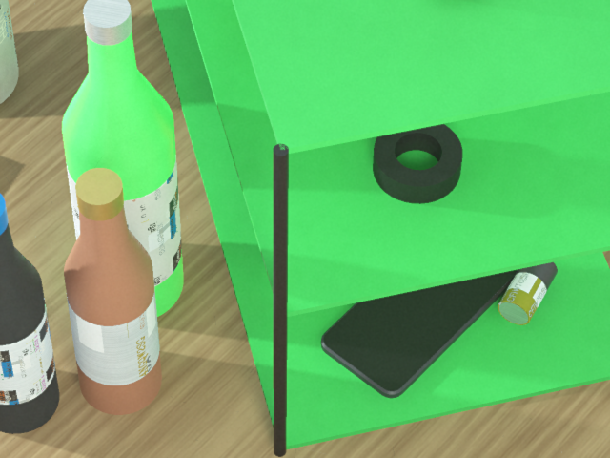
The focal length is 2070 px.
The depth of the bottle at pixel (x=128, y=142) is 138 centimetres.
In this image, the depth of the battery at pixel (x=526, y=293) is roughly 152 centimetres.
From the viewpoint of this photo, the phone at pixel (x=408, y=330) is 152 centimetres away.
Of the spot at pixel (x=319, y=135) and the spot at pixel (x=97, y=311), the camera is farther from the spot at pixel (x=97, y=311).
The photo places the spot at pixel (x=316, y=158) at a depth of 141 centimetres.
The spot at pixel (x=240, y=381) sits 151 centimetres from the camera.
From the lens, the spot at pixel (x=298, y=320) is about 154 centimetres away.
